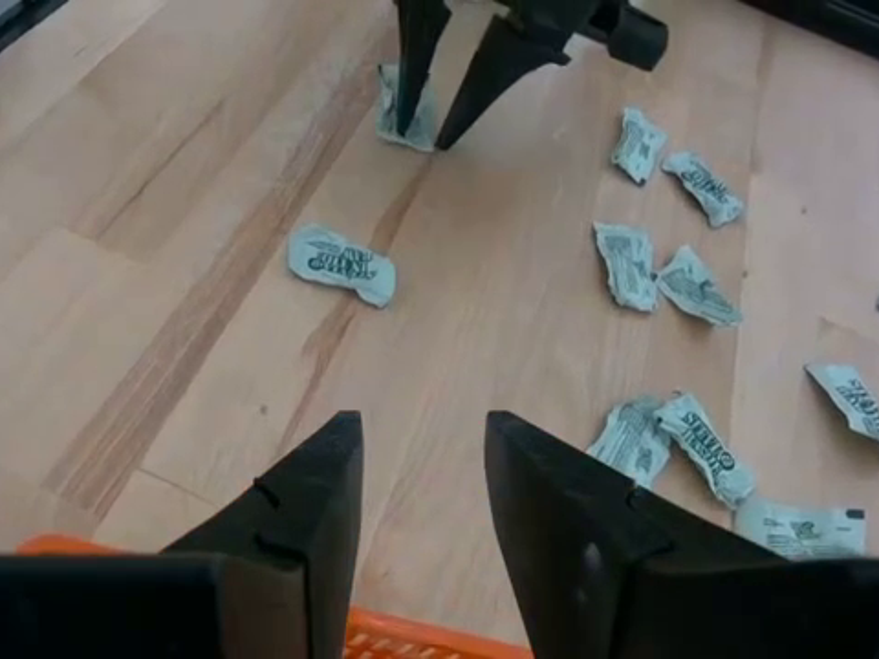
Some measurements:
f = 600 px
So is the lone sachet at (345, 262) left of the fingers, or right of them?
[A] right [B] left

B

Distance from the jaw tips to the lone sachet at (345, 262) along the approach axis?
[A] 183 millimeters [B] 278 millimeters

A

